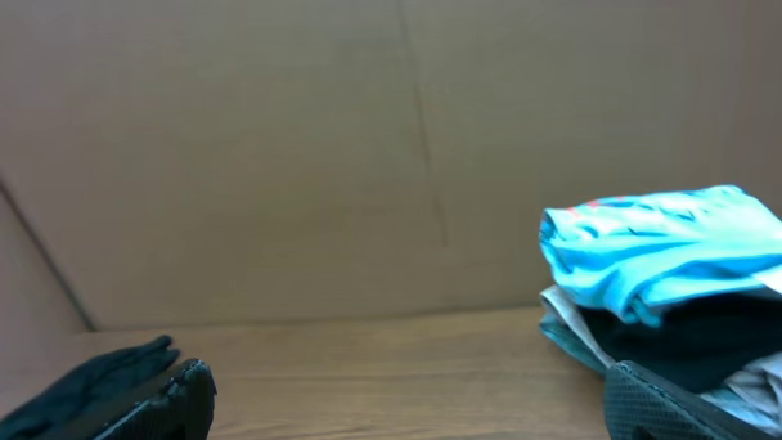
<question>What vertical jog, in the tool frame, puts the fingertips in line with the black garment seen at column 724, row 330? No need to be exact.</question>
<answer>Shift 0.14 meters down.</answer>
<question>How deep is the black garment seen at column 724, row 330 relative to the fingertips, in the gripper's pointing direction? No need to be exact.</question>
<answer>The black garment seen at column 724, row 330 is 0.20 meters ahead.</answer>
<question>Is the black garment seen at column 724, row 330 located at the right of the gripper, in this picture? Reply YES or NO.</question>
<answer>YES</answer>
